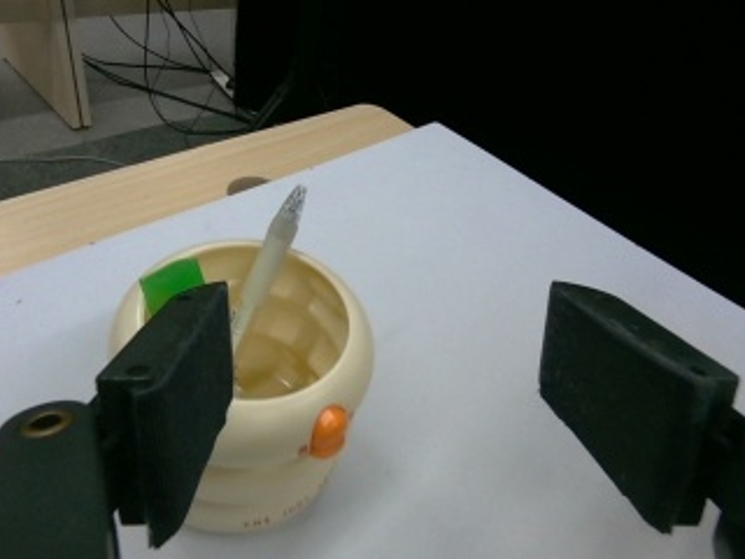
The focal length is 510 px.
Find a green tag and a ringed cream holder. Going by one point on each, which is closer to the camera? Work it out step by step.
Green tag: pixel (178, 276), depth ≈ 20.0 cm
Ringed cream holder: pixel (303, 364), depth ≈ 24.0 cm
Depths: 20.0 < 24.0
Answer: green tag
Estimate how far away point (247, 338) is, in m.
0.246
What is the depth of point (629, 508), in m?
0.280
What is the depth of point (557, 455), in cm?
29.5
